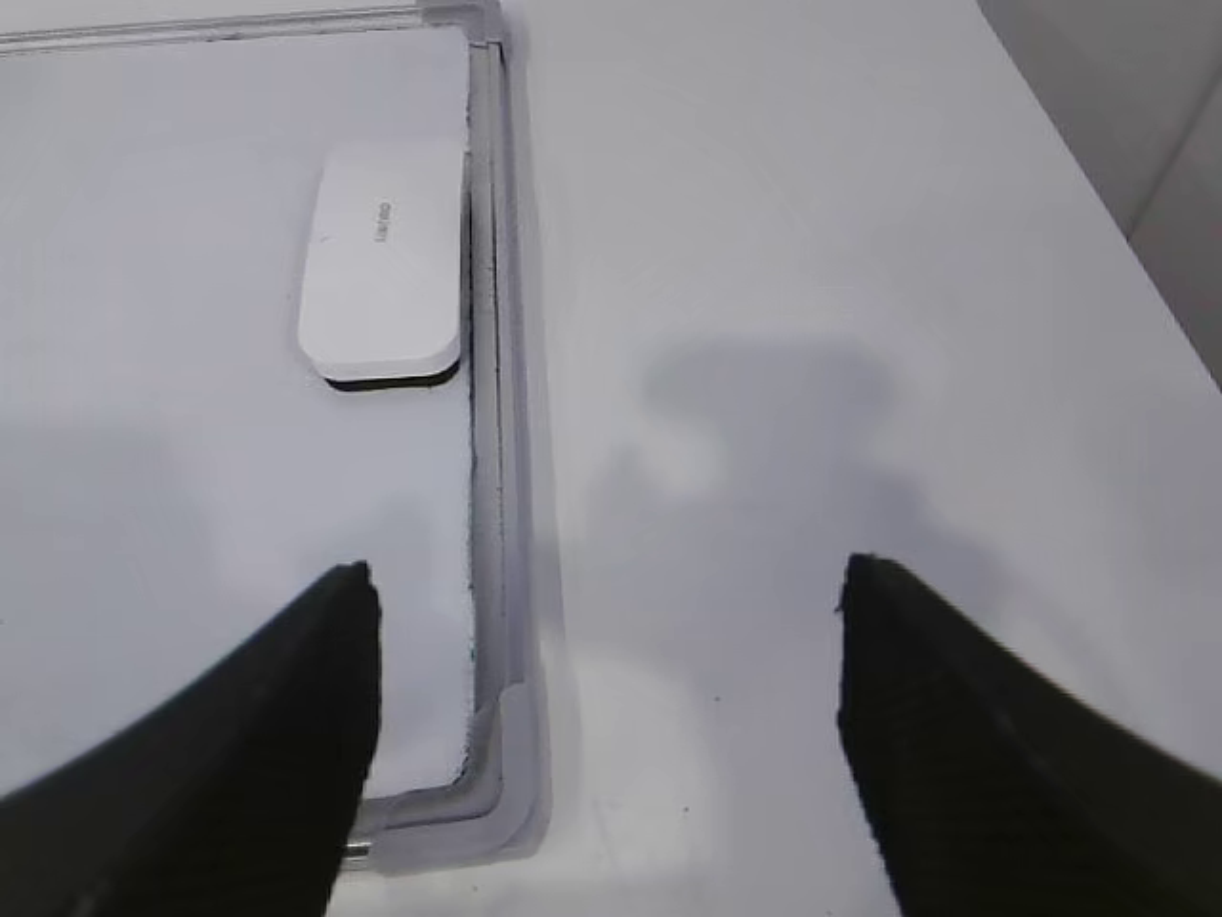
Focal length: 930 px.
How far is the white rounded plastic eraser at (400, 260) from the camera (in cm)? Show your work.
Real size ≈ 5.9 cm
Endpoints: (307, 259), (458, 261)
Size in the image = √((458 − 307)² + (261 − 259)²) = 151 px
Depth = focal length × real size / size in the image = 930 × 5.9 / 151 = 36.3 cm
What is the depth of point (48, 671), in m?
0.304
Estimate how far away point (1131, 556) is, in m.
0.334
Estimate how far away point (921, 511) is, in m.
0.345
